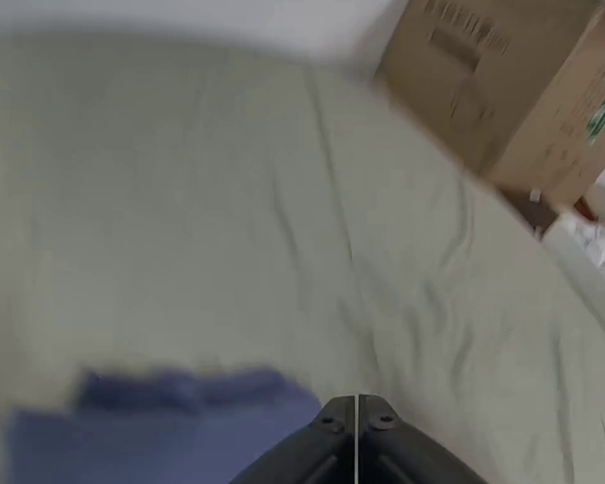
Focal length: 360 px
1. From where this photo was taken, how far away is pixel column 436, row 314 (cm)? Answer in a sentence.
The estimated depth of pixel column 436, row 314 from the camera is 38.5 centimeters.
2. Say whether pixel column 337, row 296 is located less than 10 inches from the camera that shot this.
no
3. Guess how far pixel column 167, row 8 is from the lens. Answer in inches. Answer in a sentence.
Pixel column 167, row 8 is at a depth of 30.6 inches.
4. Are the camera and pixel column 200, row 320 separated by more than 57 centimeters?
no
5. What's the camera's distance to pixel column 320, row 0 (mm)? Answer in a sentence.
The camera is separated from pixel column 320, row 0 by 879 millimeters.
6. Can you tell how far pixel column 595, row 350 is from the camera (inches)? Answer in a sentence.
Measured from the camera, pixel column 595, row 350 is 16.9 inches away.
